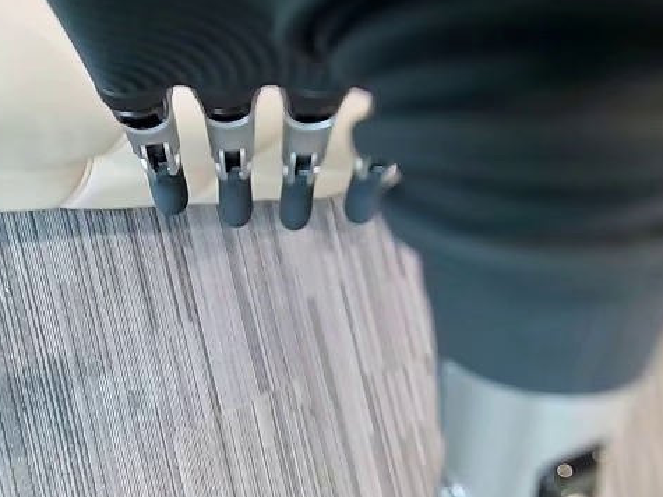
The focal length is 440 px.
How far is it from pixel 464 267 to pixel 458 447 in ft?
0.11

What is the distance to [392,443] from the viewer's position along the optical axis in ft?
3.31

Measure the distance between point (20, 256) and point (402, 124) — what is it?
640mm

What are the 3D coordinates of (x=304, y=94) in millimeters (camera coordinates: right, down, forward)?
(-7, -40, 118)

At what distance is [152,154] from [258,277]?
0.67 metres

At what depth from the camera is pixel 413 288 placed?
1197 millimetres

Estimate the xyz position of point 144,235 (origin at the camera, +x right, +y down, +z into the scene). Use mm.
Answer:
(-295, -21, 675)

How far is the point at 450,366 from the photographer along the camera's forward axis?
0.07 meters

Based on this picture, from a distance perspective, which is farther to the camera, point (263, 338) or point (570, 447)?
point (263, 338)

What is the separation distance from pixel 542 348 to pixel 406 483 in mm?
1116

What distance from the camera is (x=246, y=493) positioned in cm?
70.7

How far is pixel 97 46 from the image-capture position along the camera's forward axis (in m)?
0.09

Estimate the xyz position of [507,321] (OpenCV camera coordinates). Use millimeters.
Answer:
(24, 10, 62)

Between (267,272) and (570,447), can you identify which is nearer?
(570,447)

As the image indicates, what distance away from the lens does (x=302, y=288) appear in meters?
0.89

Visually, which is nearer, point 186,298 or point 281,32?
point 281,32

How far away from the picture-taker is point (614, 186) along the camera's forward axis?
0.05m

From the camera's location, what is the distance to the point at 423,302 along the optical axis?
1.22 metres

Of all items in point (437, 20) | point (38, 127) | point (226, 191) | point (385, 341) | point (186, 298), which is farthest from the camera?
point (385, 341)

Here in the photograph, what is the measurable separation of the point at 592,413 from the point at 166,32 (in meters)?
0.10

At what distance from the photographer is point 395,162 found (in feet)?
0.23

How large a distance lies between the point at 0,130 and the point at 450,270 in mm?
408

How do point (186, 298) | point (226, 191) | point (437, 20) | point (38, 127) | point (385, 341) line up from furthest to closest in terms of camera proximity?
1. point (385, 341)
2. point (186, 298)
3. point (38, 127)
4. point (226, 191)
5. point (437, 20)
